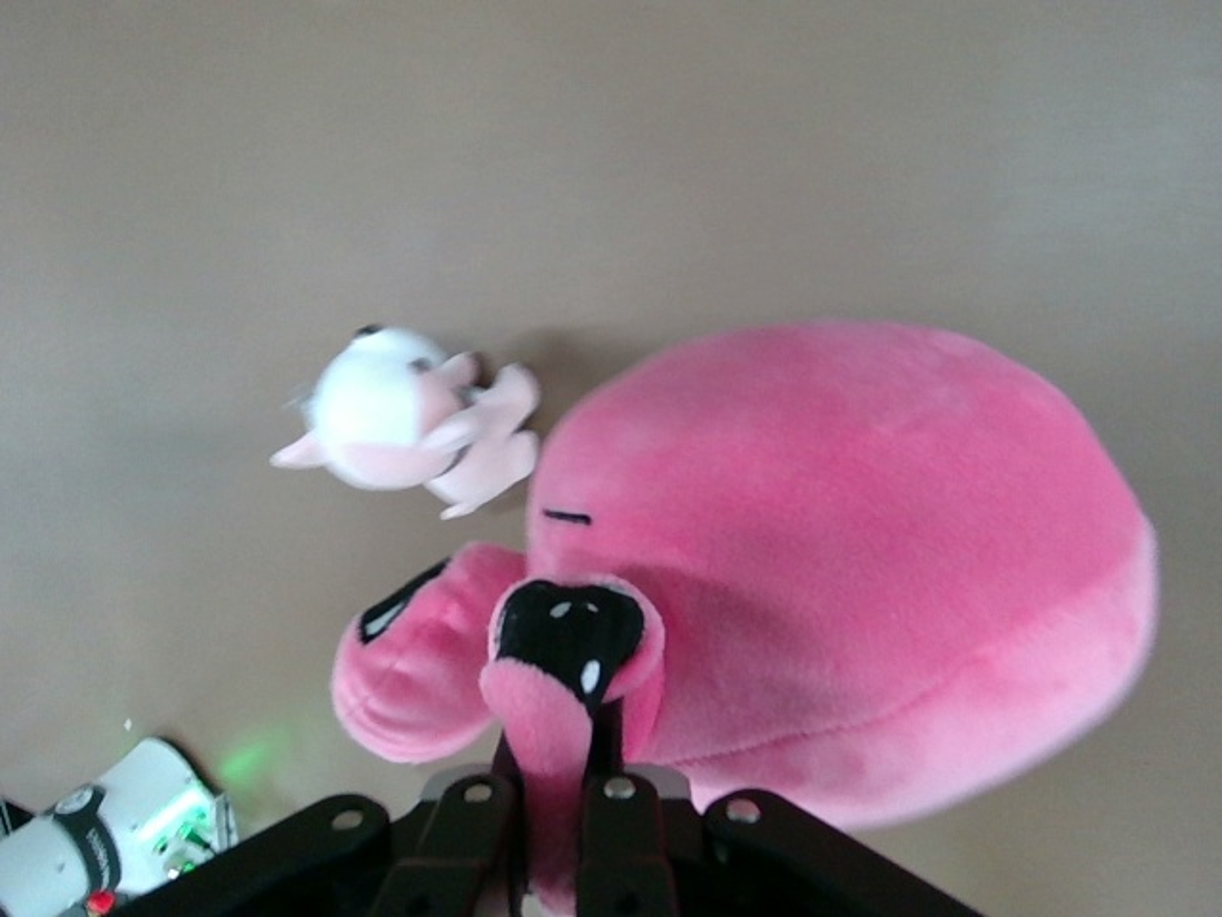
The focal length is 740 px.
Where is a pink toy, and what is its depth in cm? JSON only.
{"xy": [846, 554], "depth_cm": 17.9}
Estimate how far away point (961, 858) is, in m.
0.562
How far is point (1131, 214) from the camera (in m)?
0.416
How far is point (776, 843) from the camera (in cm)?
10.1
